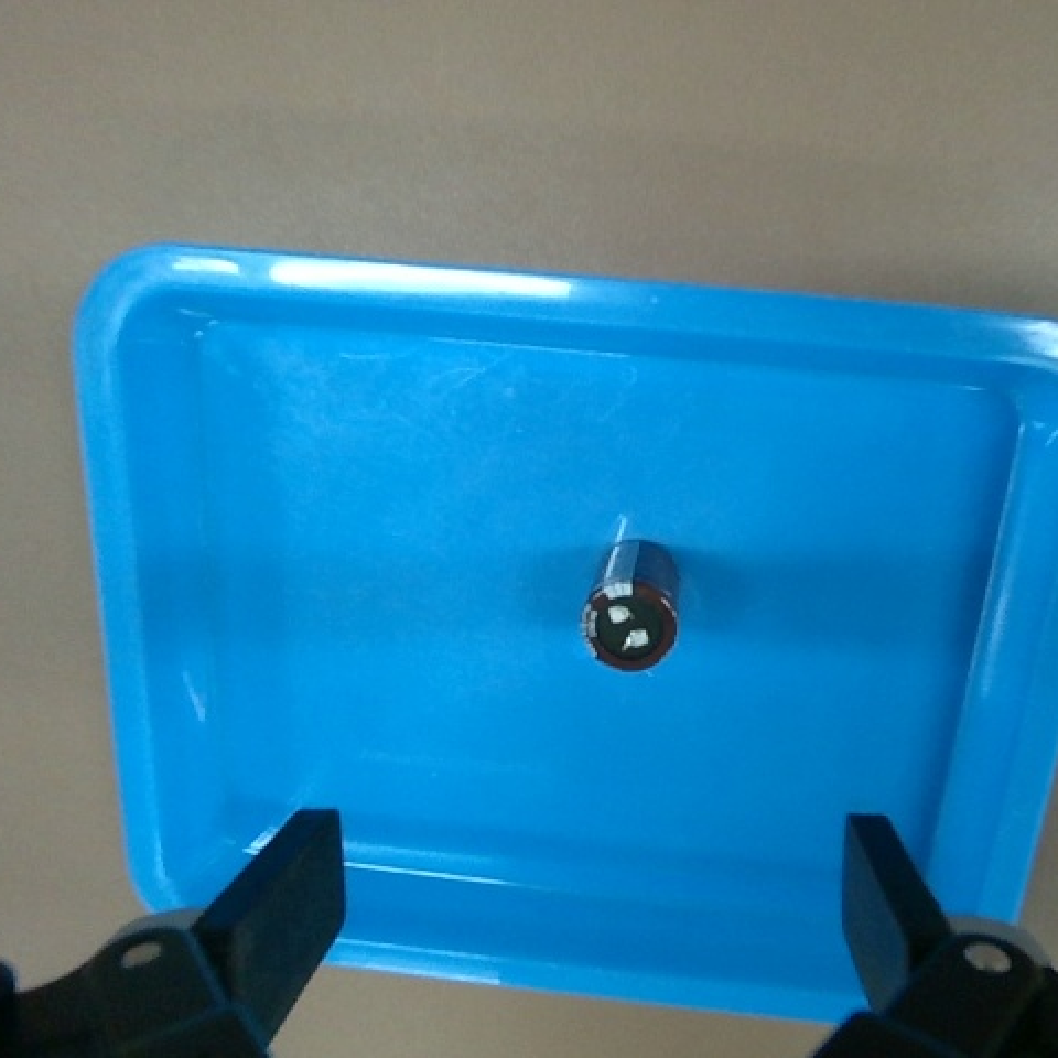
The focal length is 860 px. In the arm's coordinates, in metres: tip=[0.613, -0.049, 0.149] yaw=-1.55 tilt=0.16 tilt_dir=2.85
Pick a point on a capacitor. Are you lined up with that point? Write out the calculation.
Capacitor: pixel (633, 611)
Where the gripper would land: (629, 656)
Gap right in the image ≈ 0.001 m
Gap up in the image ≈ 0.015 m
Image right, in the arm's axes = (cos(yaw), sin(yaw)) = (cos(-1.55), sin(-1.55)) = (0.021, -1.000)
Image up, in the arm's axes = (-sin(yaw), cos(yaw)) = (1.000, 0.021)
Move = gap right * image right + gap up * image up = 0.001 * (0.021, -1.000) + 0.015 * (1.000, 0.021) = (0.015, -0.001) m
Goal = tip + move = (0.613, -0.049) + (0.015, -0.001) = (0.628, -0.050) m
Length of the move = sqrt(0.015^2 + (-0.001)^2) = 0.015 m
Lined up (within 0.02 m)? 0.015 < 0.02, so yes
